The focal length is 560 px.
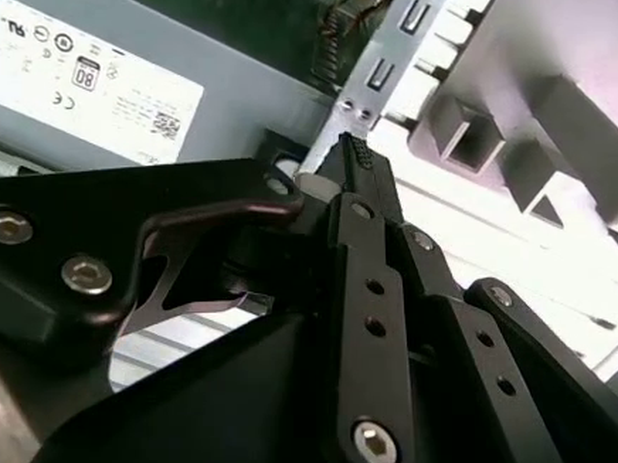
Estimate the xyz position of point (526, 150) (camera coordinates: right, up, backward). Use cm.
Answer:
(14.8, 5.5, -37.7)

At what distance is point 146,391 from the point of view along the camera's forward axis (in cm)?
6.9

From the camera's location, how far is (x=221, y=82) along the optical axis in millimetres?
208

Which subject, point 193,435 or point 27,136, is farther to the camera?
point 27,136

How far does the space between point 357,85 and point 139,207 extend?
119 mm

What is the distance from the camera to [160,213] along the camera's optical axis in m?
0.093

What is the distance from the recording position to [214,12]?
0.731ft

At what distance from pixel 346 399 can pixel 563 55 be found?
13.27 inches

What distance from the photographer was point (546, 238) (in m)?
0.425

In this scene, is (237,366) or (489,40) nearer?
(237,366)

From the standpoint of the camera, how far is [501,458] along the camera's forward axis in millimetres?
73

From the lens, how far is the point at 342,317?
3.32 inches

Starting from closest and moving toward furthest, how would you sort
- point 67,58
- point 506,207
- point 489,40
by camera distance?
point 67,58, point 489,40, point 506,207

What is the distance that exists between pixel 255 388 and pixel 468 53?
0.318 metres

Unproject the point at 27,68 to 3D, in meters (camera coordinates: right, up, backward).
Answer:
(-0.106, 0.061, -0.208)

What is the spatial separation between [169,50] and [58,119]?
0.055 m

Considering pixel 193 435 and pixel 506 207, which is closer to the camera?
pixel 193 435

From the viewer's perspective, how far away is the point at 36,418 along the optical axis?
2.69 inches

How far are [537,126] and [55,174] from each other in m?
0.344

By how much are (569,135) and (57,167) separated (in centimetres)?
26.8

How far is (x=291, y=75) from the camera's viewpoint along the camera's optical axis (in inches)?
8.13

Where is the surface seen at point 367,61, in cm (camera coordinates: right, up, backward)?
(2.0, 5.8, -18.8)

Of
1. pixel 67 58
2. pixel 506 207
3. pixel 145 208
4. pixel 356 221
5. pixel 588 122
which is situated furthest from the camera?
pixel 506 207
